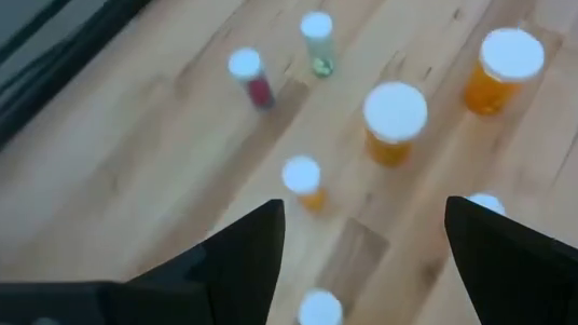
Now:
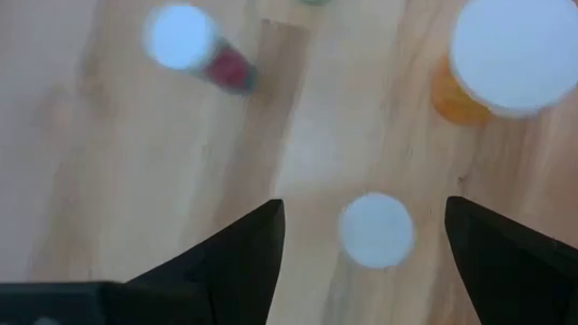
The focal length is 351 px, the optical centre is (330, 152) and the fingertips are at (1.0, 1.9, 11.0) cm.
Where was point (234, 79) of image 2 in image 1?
[262, 98]
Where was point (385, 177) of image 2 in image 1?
[326, 179]
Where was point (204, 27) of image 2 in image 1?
[258, 62]
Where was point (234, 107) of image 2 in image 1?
[255, 116]
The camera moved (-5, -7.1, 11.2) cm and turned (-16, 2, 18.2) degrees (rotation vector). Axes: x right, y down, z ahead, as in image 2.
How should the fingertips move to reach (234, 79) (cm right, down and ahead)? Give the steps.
Match in image 1: (262, 98)
Lens distortion: small
With the camera's turn undone = (262, 98) rotated by (16, -2, -18.2) degrees = (212, 20)
Shift in y = 20 - 79 = -59 px
Pixels from centre = 20 - 152 = -132 px
Depth = (focal length * move down - pixels from centre * move ahead) / shift = (351 * (-7.1) - (-132) * 11.2) / (-59) = (-2492.1 - (-1478.4)) / (-59) = -1013.7 / (-59) = 17.2 cm
Right of the camera = (x - centre x) * depth / focal length = (234 - 330) * 17.2 / 351 = -4.7 cm
Down from the camera = (y - centre y) * depth / focal length = (79 - 152) * 17.2 / 351 = -3.6 cm
From the fingertips = (right, down, depth) - fingertips = (-4.7, -3.6, 17.2) - (1.0, 1.9, 11.0) = (-5.7, -5.5, 6.2) cm
Between the fingers? no
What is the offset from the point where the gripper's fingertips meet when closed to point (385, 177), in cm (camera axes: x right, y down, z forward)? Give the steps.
Match in image 1: (326, 179)
Lens distortion: small
With the camera's turn undone = (326, 179) rotated by (16, -2, -18.2) degrees = (307, 83)
Shift in y = 83 - 177 = -94 px
Pixels from centre = 83 - 152 = -69 px
Depth = (focal length * move down - pixels from centre * move ahead) / shift = (351 * (-7.1) - (-69) * 11.2) / (-94) = (-2492.1 - (-772.8)) / (-94) = -1719.3 / (-94) = 18.3 cm
Right of the camera = (x - centre x) * depth / focal length = (385 - 330) * 18.3 / 351 = 2.9 cm
Down from the camera = (y - centre y) * depth / focal length = (177 - 152) * 18.3 / 351 = 1.3 cm
From the fingertips = (right, down, depth) - fingertips = (2.9, 1.3, 18.3) - (1.0, 1.9, 11.0) = (1.9, -0.6, 7.3) cm
Between the fingers? no
